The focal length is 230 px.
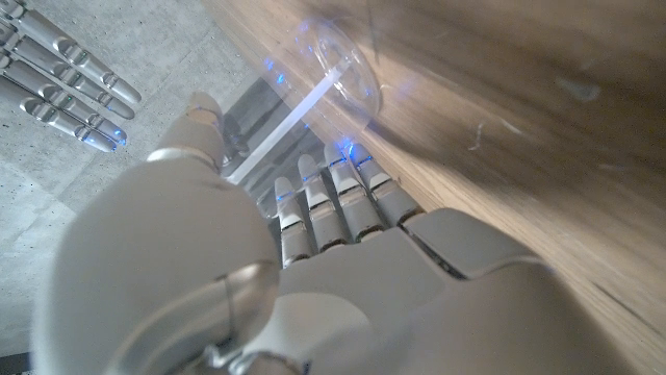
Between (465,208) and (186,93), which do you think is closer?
(465,208)

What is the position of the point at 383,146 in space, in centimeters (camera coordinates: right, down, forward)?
(4.9, -3.8, 20.6)

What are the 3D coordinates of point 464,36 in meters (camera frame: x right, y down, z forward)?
(0.040, -0.042, 0.068)

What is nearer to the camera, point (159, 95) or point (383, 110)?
point (383, 110)

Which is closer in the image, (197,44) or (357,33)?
(357,33)

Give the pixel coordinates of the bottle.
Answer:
[335,64]

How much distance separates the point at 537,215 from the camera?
98mm

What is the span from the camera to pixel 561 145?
6.7cm

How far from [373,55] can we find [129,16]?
80.2 centimetres

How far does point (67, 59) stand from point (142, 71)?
0.569m

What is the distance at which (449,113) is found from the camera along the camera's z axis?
9.8 cm

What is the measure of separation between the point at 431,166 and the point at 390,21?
8.9 centimetres

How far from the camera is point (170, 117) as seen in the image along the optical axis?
76.9 centimetres

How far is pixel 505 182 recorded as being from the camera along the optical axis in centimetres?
10.1

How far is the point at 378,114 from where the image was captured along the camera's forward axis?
164mm

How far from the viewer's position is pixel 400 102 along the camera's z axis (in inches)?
4.96

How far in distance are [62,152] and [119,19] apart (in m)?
0.402

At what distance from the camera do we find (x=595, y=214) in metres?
0.074
